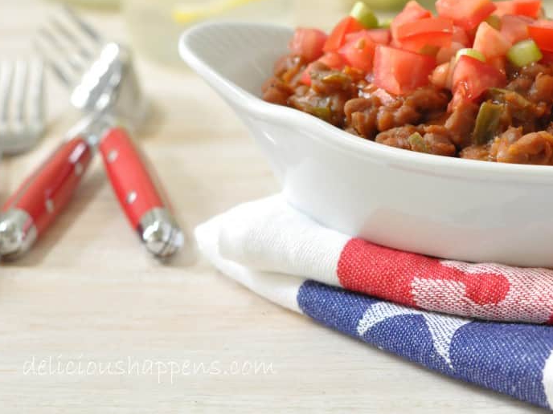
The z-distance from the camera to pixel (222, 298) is 0.53 m.
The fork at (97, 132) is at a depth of 0.63 m.
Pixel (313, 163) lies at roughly 0.51 m from the camera.
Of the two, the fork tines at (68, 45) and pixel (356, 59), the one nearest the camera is pixel (356, 59).
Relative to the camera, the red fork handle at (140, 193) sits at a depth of 0.57 m.
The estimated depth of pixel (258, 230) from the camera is 0.52 m.
